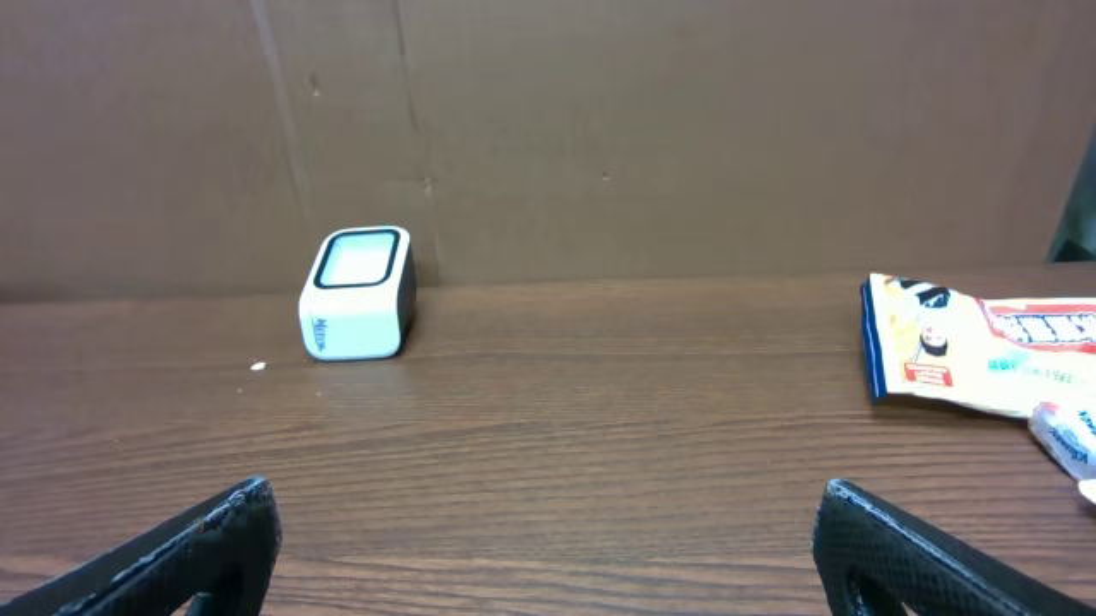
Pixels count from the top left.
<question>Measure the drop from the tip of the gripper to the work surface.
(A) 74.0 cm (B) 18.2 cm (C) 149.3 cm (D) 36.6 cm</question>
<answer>B</answer>
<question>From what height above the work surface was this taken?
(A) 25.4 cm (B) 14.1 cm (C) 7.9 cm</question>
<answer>A</answer>
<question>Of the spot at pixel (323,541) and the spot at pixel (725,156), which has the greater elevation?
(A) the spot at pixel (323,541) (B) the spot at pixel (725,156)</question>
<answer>B</answer>
